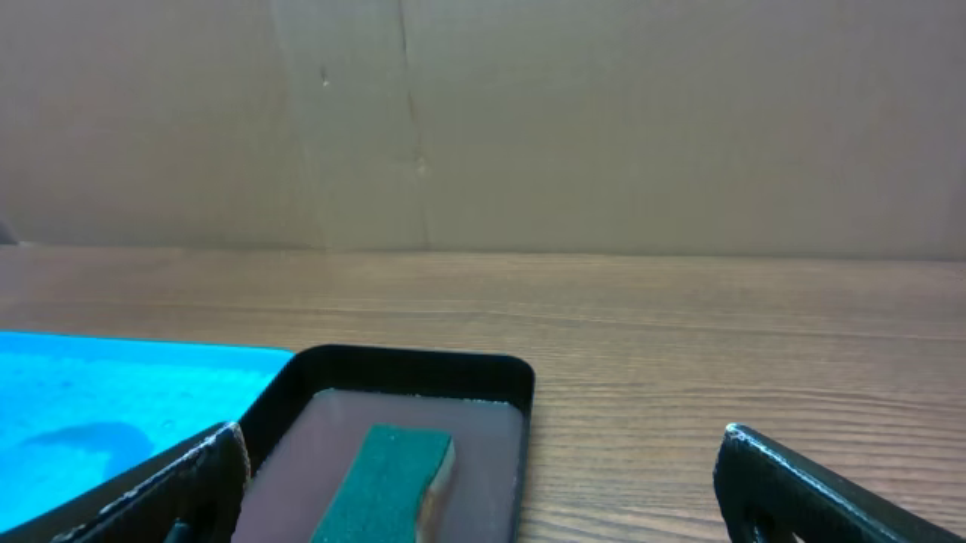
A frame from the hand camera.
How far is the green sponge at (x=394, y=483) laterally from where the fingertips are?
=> 48 mm left.
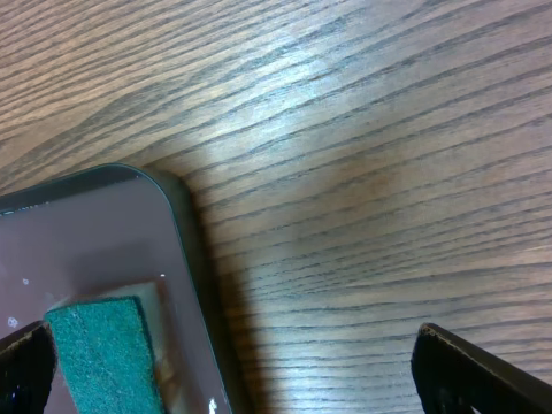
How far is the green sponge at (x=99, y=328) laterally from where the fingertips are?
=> 65 mm left.
